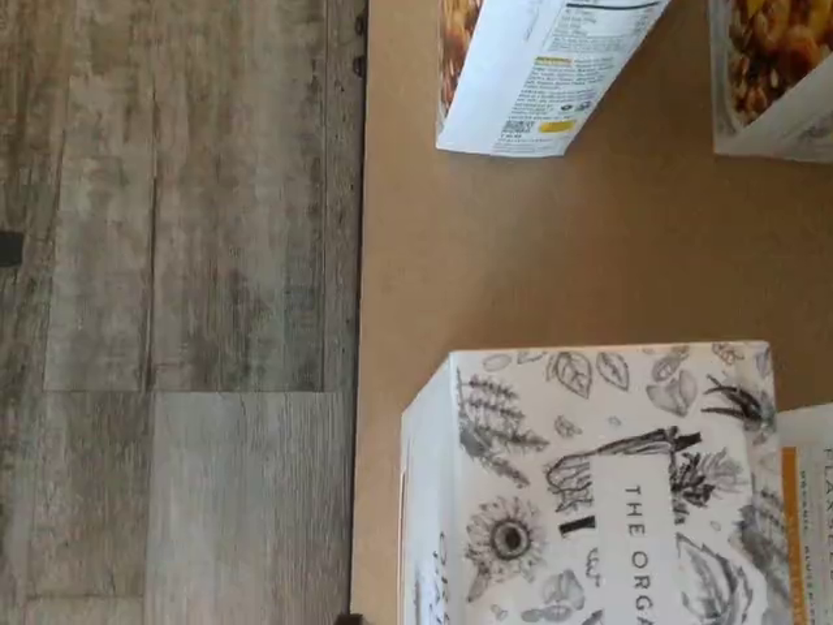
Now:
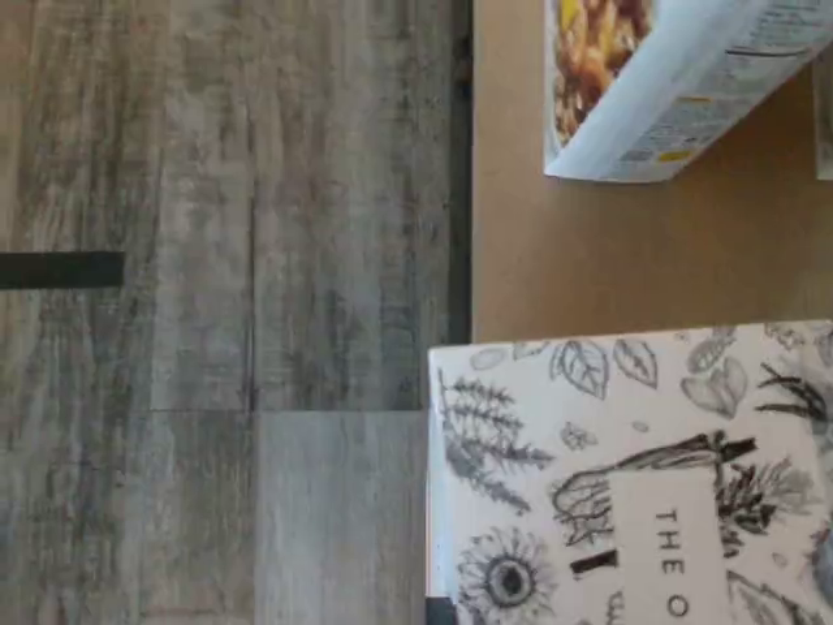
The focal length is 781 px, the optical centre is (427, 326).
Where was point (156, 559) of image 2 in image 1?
[46, 541]
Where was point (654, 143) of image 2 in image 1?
[529, 112]
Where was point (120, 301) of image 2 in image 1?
[17, 281]
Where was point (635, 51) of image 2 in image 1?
[481, 6]
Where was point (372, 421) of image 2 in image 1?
[274, 401]
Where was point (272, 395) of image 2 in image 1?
[170, 375]
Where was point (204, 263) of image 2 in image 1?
[104, 242]
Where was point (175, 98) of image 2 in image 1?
[80, 79]
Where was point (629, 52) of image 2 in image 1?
[477, 9]
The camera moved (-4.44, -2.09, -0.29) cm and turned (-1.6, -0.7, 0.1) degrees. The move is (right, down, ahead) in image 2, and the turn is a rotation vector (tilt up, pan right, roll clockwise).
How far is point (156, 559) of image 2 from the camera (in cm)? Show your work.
Match in image 1: (46, 541)
Lens distortion: small
With the camera's turn undone = (46, 541) rotated by (1.6, 0.7, -0.1) degrees = (61, 517)
Shift in x = 61 - 156 = -95 px
Pixels from centre = 61 - 427 = -366 px
Depth = (focal length * move right - pixels from centre * move ahead) / shift = (781 * (-4.44) - (-366) * (-0.29)) / (-95) = (-3467.64 - 106.14) / (-95) = -3573.78 / (-95) = 37.6 cm
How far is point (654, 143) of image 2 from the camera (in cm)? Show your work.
Match in image 1: (529, 112)
Lens distortion: small
With the camera's turn undone = (529, 112) rotated by (1.6, 0.7, -0.1) degrees = (539, 88)
Shift in x = 539 - 654 = -115 px
Pixels from centre = 539 - 427 = 112 px
Depth = (focal length * move right - pixels from centre * move ahead) / shift = (781 * (-4.44) - 112 * (-0.29)) / (-115) = (-3467.64 - (-32.48)) / (-115) = -3435.16 / (-115) = 29.9 cm
